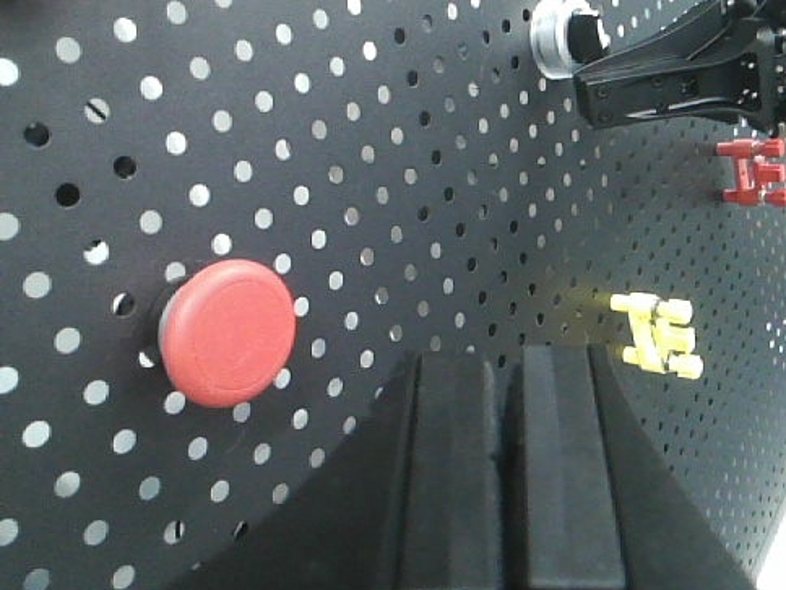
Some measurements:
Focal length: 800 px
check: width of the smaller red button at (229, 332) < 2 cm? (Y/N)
N

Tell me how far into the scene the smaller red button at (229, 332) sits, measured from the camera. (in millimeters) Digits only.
216

